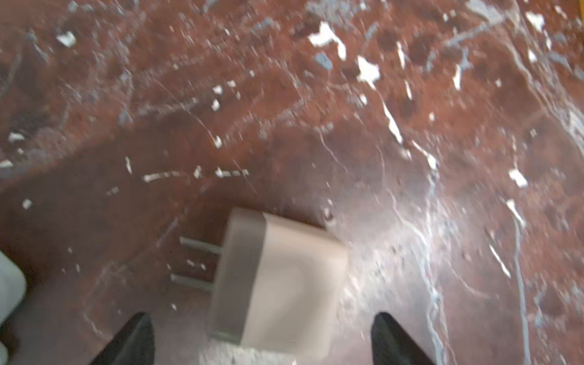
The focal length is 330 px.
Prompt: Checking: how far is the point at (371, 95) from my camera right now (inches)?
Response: 5.8

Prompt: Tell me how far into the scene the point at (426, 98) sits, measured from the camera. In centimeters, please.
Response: 15.2

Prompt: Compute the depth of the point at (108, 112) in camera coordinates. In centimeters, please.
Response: 13.0

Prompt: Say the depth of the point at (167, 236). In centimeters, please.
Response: 13.8

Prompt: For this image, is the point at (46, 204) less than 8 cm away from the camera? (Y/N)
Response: N

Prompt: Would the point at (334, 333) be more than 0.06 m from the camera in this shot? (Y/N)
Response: Y

